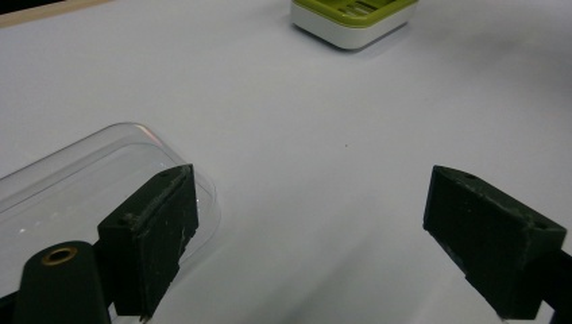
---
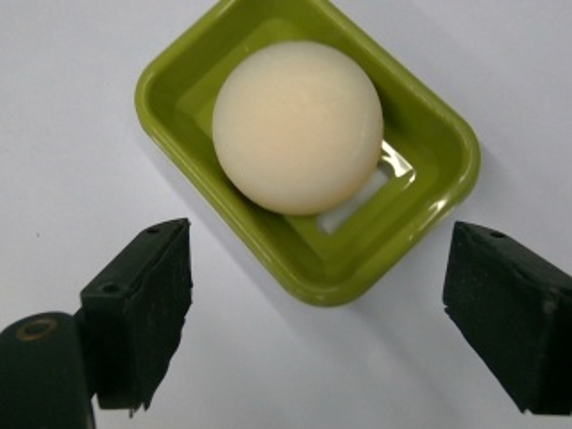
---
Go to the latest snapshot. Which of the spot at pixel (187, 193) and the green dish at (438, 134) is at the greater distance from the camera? spot at pixel (187, 193)
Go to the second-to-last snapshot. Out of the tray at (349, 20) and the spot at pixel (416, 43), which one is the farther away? spot at pixel (416, 43)
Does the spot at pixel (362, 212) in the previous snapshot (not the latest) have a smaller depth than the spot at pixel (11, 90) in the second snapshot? Yep.
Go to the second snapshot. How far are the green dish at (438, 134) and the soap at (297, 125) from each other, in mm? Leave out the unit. 59
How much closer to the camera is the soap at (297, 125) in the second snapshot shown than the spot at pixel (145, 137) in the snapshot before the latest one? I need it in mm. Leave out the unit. 65
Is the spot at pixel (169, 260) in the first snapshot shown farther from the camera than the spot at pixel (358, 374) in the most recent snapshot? Nope.
